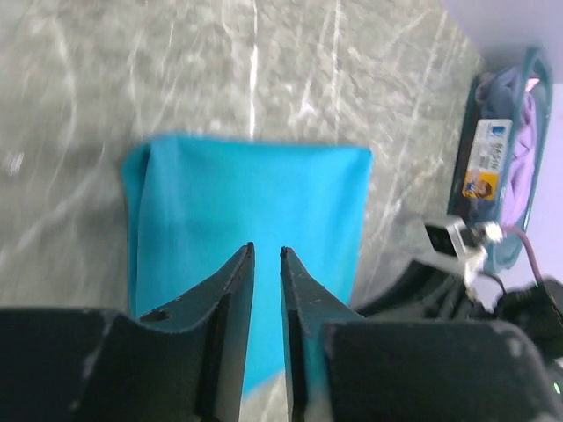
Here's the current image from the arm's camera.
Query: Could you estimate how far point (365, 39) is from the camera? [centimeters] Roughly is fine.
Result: 35 cm.
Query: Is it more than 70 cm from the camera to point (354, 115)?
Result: No.
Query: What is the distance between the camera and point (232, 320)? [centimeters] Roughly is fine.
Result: 9 cm.
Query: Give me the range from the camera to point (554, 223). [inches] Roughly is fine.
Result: 26 in.
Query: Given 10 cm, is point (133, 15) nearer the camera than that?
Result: No.
